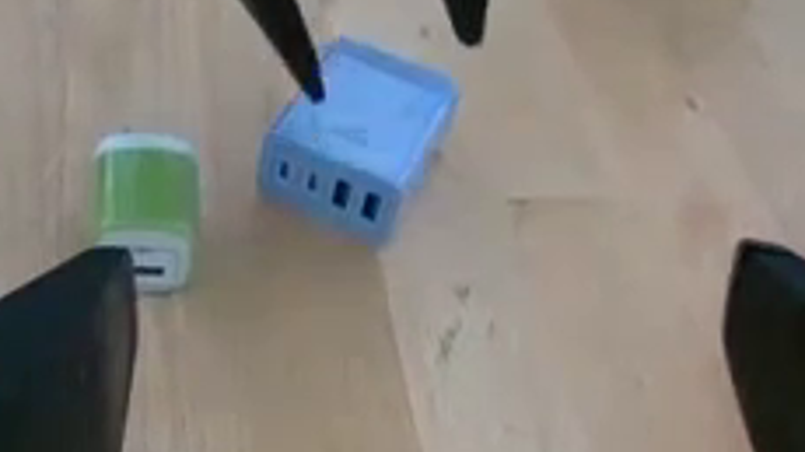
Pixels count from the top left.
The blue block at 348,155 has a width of 0.045 metres.
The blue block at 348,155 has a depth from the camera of 0.325 metres.
